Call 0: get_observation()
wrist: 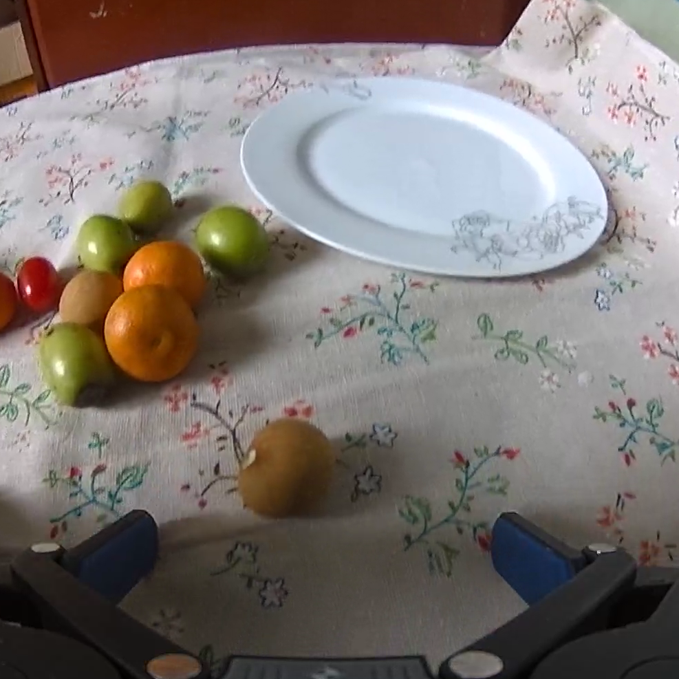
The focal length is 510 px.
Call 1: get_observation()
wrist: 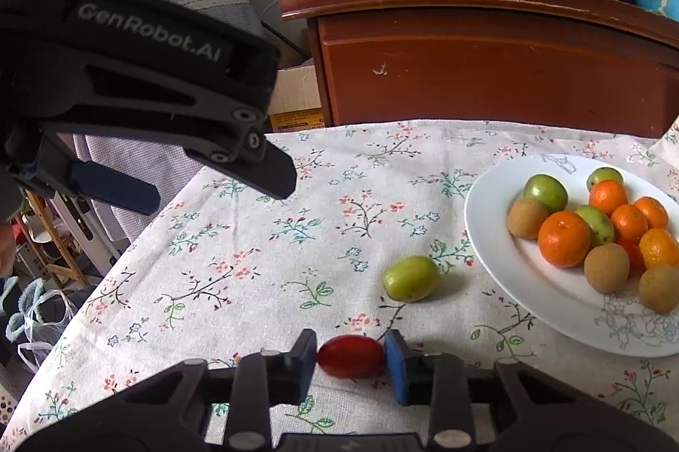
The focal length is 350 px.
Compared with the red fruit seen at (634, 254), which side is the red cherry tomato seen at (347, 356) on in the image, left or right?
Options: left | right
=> left
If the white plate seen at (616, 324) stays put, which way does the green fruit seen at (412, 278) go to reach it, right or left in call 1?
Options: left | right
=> right
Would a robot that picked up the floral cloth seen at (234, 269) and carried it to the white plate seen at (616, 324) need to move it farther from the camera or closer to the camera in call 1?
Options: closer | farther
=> closer
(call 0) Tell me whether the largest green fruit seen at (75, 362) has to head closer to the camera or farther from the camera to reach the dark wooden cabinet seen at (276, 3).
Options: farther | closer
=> farther
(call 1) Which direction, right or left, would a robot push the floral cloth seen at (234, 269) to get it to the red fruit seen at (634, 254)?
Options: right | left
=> right
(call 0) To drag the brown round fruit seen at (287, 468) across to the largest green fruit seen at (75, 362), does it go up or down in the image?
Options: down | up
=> up
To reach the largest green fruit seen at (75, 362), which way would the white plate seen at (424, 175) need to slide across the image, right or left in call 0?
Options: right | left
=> left
